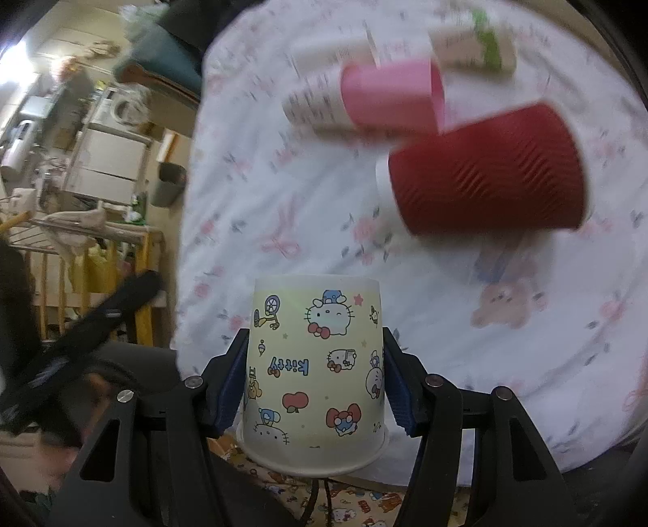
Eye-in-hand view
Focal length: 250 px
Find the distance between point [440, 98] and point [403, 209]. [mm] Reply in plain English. Point [403, 209] lies at a distance from point [440, 98] of about 126 millimeters.
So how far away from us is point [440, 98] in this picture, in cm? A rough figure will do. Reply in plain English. Seen from the camera, point [440, 98] lies at a depth of 16 centimeters.
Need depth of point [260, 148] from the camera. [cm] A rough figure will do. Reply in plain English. From the lens, point [260, 148] is about 28 centimeters away.
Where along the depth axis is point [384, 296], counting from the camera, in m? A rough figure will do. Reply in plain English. Point [384, 296] sits 0.19 meters from the camera.
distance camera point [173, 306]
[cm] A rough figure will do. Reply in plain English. Point [173, 306] lies at roughly 131 centimeters from the camera.
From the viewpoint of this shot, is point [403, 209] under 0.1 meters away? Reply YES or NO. NO
